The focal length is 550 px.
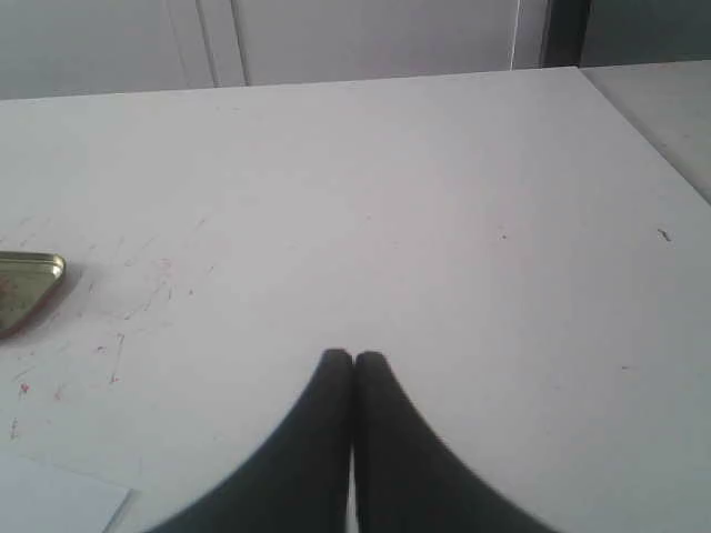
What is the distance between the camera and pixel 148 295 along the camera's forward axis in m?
0.365

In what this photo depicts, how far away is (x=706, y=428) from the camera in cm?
26.0

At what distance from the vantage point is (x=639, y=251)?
363 mm

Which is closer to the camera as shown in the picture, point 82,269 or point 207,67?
point 82,269

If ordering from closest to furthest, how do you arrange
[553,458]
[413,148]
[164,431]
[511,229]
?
1. [553,458]
2. [164,431]
3. [511,229]
4. [413,148]

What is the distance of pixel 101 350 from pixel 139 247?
0.104m

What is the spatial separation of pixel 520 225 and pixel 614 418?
160 mm

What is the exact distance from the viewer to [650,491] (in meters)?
0.239

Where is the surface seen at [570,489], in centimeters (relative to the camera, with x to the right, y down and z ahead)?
(9.5, 10.8, 24.3)

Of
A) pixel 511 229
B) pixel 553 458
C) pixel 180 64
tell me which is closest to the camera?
pixel 553 458

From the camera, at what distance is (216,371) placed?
0.310 metres

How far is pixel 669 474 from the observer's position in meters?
0.244

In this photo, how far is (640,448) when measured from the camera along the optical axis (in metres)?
0.255

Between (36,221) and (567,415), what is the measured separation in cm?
41.8

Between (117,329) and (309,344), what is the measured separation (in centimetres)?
12.2

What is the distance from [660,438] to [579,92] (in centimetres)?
40.2

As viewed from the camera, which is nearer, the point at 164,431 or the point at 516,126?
the point at 164,431

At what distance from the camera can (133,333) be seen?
1.108 feet

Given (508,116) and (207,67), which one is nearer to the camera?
(508,116)

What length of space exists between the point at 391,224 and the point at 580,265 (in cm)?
13.3

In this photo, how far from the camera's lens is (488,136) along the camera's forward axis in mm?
507

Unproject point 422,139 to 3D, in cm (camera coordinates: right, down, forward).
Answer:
(6.4, -9.8, 51.4)

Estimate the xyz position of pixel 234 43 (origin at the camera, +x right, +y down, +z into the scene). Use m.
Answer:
(-0.173, -0.290, 0.798)
